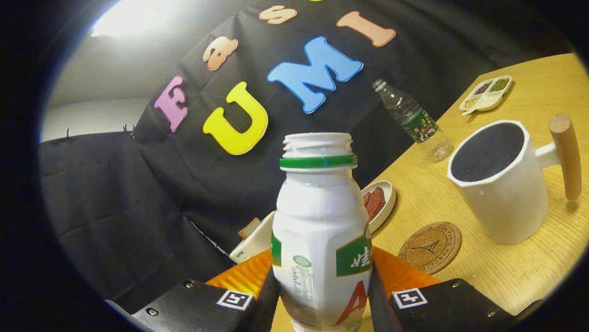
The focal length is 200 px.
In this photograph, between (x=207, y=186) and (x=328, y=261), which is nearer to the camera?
(x=328, y=261)

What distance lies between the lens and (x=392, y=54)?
61.2 cm

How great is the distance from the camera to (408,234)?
0.665ft

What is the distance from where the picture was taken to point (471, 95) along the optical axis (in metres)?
0.40

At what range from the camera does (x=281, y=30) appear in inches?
28.18

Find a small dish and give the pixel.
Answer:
(380,205)

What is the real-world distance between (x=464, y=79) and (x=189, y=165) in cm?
134.9

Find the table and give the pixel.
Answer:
(524, 268)

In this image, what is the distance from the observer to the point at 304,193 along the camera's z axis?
0.09 metres

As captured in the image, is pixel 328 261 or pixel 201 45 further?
pixel 201 45

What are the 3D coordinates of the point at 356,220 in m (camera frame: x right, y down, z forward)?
(0.029, 0.030, 0.086)

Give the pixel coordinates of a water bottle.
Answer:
(413, 120)

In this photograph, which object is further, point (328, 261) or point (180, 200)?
point (180, 200)

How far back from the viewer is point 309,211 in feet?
0.28

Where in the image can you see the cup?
(499, 188)

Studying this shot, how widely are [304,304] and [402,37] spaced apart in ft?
3.28

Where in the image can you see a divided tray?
(486,93)

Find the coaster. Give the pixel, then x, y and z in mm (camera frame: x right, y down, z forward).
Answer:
(429, 247), at (136, 99, 150)

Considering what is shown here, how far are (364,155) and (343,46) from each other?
0.54 m

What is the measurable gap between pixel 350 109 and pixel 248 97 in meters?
0.42

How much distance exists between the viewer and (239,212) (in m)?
0.81

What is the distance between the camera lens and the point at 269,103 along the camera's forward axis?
755mm

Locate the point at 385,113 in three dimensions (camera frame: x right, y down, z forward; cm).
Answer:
(33.4, -22.9, 65.3)
